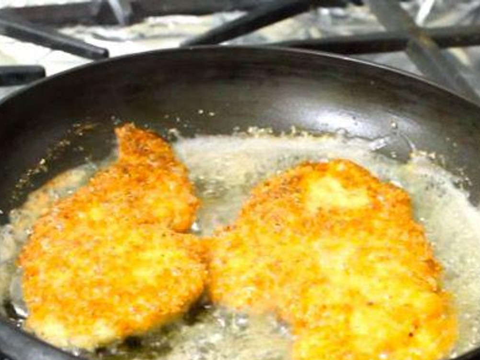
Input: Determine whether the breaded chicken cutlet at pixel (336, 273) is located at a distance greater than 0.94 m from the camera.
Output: nope
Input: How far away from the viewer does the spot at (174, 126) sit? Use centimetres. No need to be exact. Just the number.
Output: 70
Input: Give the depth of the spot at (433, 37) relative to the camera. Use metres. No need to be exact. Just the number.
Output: 0.79
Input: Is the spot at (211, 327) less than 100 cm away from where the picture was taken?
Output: yep
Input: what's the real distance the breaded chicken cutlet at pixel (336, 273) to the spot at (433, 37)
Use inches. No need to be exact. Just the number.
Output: 9
